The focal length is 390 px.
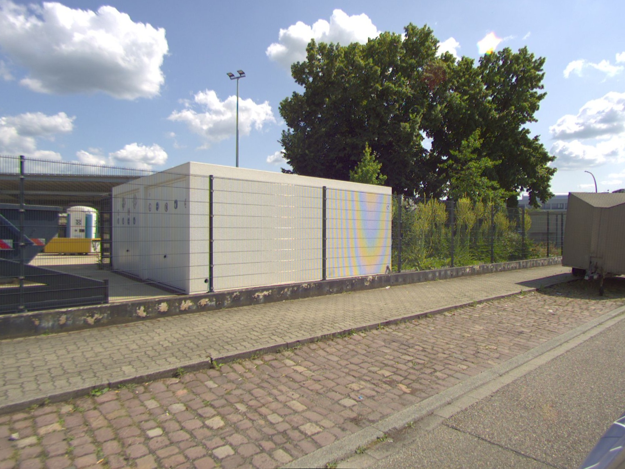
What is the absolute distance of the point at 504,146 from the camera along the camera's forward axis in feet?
73.1

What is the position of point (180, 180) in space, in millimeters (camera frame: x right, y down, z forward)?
(-2687, -1057, 7904)

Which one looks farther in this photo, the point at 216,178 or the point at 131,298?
the point at 216,178

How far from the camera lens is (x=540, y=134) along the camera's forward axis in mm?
22920

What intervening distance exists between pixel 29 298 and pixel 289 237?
4.86 m

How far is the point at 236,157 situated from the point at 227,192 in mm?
13789

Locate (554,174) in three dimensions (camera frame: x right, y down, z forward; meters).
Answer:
(15.41, -3.70, 24.61)

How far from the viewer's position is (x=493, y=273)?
479 inches

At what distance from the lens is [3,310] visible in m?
4.92

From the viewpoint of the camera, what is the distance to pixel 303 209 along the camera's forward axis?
8958mm

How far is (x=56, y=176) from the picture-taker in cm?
2067

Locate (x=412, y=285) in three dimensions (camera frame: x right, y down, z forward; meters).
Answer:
(2.40, 1.18, 9.29)

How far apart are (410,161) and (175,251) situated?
15.0 metres

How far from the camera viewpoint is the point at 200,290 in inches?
291

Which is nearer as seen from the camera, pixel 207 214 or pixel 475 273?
pixel 207 214

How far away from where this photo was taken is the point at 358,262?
1017 centimetres

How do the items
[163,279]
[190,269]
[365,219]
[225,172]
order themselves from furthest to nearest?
[365,219]
[163,279]
[225,172]
[190,269]

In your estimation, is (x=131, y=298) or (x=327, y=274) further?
(x=327, y=274)

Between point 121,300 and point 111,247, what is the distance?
617cm

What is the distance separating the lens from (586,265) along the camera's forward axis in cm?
1065

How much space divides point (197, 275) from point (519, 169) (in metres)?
21.5

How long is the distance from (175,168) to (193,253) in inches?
71.1

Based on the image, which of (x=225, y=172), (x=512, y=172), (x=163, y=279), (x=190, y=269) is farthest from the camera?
(x=512, y=172)
